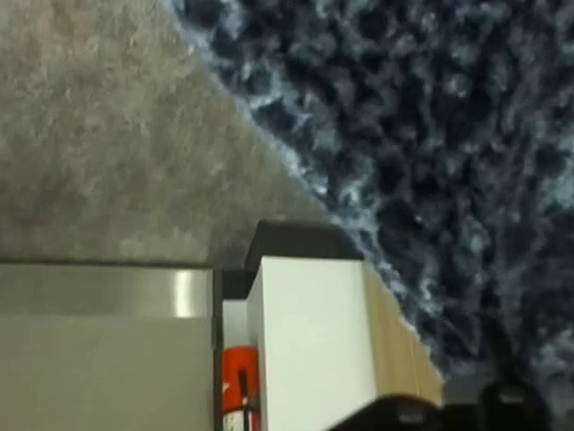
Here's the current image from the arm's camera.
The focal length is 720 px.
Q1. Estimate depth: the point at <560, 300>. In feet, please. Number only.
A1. 0.4

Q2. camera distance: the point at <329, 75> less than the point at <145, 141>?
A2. Yep.

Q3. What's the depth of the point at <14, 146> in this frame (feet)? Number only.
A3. 7.6

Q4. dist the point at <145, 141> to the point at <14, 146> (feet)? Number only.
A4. 1.3

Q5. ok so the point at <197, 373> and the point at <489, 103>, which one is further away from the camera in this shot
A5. point at <197, 373>

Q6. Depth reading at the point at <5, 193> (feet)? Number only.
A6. 8.3

